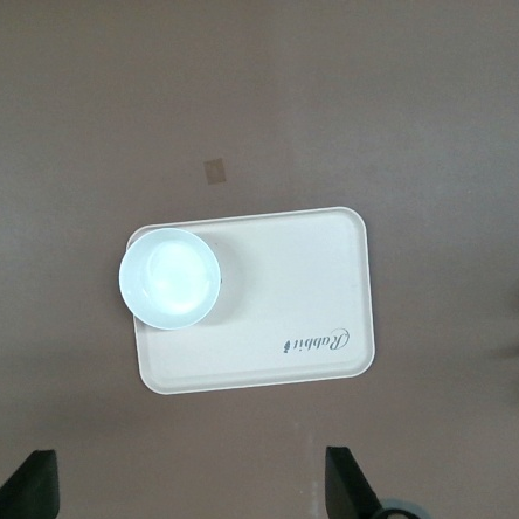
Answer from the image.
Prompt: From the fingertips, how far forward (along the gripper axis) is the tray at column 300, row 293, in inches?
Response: 16.8in

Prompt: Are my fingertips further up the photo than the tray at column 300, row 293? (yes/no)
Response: no

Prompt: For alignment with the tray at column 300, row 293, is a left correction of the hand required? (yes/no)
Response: no

